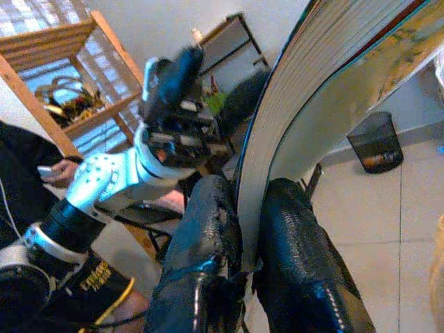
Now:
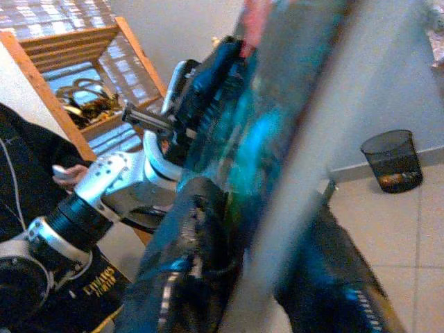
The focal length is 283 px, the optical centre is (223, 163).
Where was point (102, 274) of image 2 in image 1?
[97, 268]
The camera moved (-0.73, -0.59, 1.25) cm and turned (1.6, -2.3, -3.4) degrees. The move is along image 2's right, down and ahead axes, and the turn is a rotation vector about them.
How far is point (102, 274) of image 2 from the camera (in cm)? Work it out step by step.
Match in image 1: (97, 268)
Lens distortion: small
With the camera's turn undone = (97, 268) rotated by (-1.6, 2.3, 3.4) degrees = (103, 268)
Shift in y = 268 - 274 = -6 px, too small to triangulate
Depth by eye ≈ 88.7 cm
